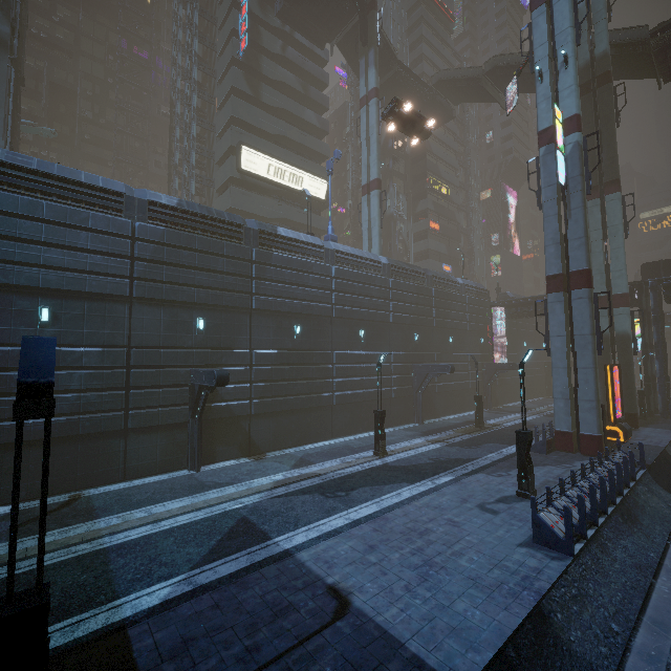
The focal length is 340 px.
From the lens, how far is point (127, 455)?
49.7ft

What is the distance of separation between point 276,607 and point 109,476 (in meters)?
11.4

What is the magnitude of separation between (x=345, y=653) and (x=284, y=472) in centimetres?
1031

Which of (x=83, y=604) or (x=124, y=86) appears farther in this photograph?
(x=124, y=86)

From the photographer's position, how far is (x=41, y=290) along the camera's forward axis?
1362 centimetres

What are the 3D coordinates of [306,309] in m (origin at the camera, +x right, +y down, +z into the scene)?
(-1.87, -1.66, 21.73)

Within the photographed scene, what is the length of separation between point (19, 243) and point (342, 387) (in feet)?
58.6

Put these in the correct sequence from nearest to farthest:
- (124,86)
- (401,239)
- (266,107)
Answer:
(266,107), (401,239), (124,86)

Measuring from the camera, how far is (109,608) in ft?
23.8

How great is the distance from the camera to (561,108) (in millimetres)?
19734

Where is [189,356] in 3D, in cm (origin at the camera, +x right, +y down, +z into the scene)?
(-737, 108, 1691)

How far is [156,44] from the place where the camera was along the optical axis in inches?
2130

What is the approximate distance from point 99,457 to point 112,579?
788 centimetres

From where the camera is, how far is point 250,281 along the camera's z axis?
63.4 feet

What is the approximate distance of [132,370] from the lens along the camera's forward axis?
15320 mm

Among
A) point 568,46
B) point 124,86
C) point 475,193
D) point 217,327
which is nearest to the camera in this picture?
point 217,327

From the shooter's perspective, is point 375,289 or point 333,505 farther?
point 375,289

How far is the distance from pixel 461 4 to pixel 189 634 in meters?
104

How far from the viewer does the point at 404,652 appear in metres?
6.08

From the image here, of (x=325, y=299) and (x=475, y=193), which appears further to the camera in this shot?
(x=475, y=193)

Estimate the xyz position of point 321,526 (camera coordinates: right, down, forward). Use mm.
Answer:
(-452, 6113, 10719)

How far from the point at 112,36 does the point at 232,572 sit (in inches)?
2860

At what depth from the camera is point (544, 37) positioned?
67.6 feet
